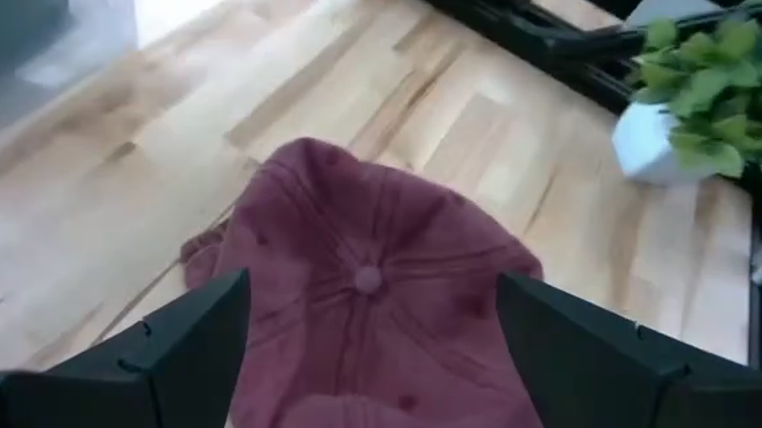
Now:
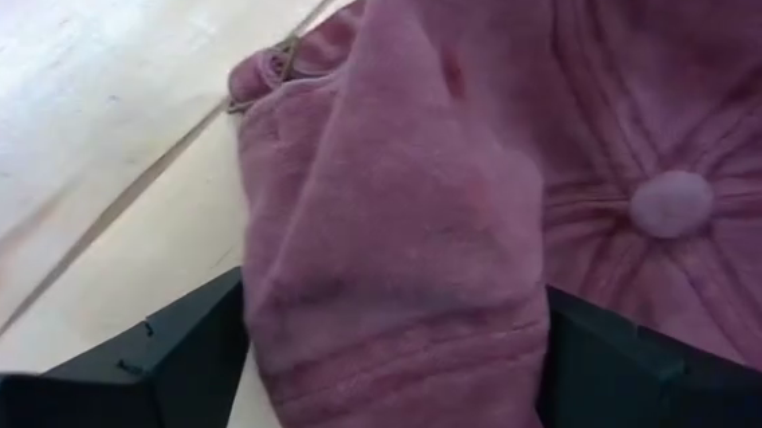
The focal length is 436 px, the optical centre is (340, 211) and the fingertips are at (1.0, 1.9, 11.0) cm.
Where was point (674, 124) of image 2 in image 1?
[362, 247]
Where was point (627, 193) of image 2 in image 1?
[352, 279]
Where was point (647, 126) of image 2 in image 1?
[352, 250]
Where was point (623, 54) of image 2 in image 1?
[334, 221]
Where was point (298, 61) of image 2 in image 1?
[210, 238]
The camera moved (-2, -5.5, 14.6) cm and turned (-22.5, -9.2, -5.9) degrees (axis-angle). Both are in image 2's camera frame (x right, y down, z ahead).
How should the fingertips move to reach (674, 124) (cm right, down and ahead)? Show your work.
Match in image 1: (362, 247)
Lens distortion: small
Corrected for the turn = (362, 247) rotated by (22.5, 9.2, 5.9) degrees = (442, 76)
Shift in x = 442 - 674 = -232 px
Pixels from centre = 442 - 340 = 102 px
Depth = (focal length * move right - pixels from centre * move ahead) / shift = (436 * (-2) - 102 * 14.6) / (-232) = (-872 - 1489.2) / (-232) = -2361.2 / (-232) = 10.2 cm
Right of the camera = (x - centre x) * depth / focal length = (674 - 340) * 10.2 / 436 = 7.8 cm
Down from the camera = (y - centre y) * depth / focal length = (124 - 211) * 10.2 / 436 = -2.0 cm
Offset = (right, down, depth) - fingertips = (7.8, -2.0, 10.2) - (1.0, 1.9, 11.0) = (6.8, -3.9, -0.8) cm
Is that point where the fingertips would close? no
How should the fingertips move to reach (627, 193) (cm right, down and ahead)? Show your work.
Match in image 1: (352, 279)
Lens distortion: small
Corrected for the turn = (352, 279) rotated by (22.5, 9.2, 5.9) degrees = (426, 110)
Shift in x = 426 - 627 = -201 px
Pixels from centre = 426 - 340 = 86 px
Depth = (focal length * move right - pixels from centre * move ahead) / shift = (436 * (-2) - 86 * 14.6) / (-201) = (-872 - 1255.6) / (-201) = -2127.6 / (-201) = 10.6 cm
Right of the camera = (x - centre x) * depth / focal length = (627 - 340) * 10.6 / 436 = 7.0 cm
Down from the camera = (y - centre y) * depth / focal length = (193 - 211) * 10.6 / 436 = -0.4 cm
Offset = (right, down, depth) - fingertips = (7.0, -0.4, 10.6) - (1.0, 1.9, 11.0) = (6.0, -2.3, -0.4) cm
Is that point where the fingertips would close? no
